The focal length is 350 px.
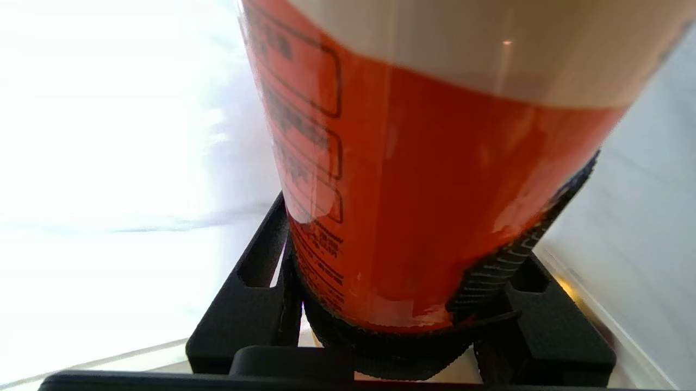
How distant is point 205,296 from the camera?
480mm

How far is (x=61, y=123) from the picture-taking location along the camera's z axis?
0.31 meters

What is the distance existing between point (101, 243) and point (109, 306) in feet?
0.36

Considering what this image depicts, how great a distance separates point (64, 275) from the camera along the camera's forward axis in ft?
1.33

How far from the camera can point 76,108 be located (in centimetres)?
30.4

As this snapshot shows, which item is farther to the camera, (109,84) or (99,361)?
(99,361)

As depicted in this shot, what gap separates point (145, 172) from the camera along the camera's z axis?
0.36 metres

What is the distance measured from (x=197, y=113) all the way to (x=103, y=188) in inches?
5.05

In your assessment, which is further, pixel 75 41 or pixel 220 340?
pixel 75 41

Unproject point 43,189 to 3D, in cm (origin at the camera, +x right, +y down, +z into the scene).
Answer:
(-29.7, -1.2, 34.2)

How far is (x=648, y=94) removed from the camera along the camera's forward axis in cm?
38.2

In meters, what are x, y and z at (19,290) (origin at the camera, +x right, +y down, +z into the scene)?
(-0.378, 0.102, 0.404)

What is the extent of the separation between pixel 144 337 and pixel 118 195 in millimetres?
247

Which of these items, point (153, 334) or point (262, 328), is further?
point (153, 334)

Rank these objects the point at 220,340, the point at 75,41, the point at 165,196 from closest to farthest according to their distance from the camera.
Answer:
1. the point at 220,340
2. the point at 75,41
3. the point at 165,196

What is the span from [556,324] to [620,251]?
51.3 centimetres

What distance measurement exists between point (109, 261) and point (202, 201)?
0.452ft

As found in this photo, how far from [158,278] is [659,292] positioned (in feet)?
2.01

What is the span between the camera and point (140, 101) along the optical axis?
0.31 m

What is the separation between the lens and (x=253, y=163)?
0.38 meters

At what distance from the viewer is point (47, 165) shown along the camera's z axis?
0.33 metres

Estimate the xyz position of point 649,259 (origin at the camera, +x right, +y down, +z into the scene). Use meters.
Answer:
(0.367, 0.072, 0.429)

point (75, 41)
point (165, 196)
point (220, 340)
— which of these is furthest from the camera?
point (165, 196)
